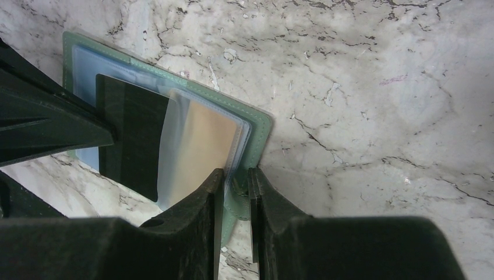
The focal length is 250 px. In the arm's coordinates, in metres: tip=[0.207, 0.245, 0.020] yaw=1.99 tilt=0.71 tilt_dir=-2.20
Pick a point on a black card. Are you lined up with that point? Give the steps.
Black card: pixel (131, 106)
Where the gripper would land if it went straight down: (241, 169)
Gap right in the image ≈ -0.077 m
Gap up in the image ≈ 0.036 m
Image right, in the arm's axes = (cos(yaw), sin(yaw)) = (cos(1.99), sin(1.99)) = (-0.407, 0.913)
Image up, in the arm's axes = (-sin(yaw), cos(yaw)) = (-0.913, -0.407)
Move = gap right × image right + gap up × image up = -0.077 × (-0.407, 0.913) + 0.036 × (-0.913, -0.407) = (-0.002, -0.085) m
New position = tip + move = (0.207, 0.245) + (-0.002, -0.085) = (0.205, 0.160) m
Distance to move = √((-0.002)² + (-0.085)²) = 0.085 m
Lined up (within 0.02 m)? 0.085 ≥ 0.02, so no
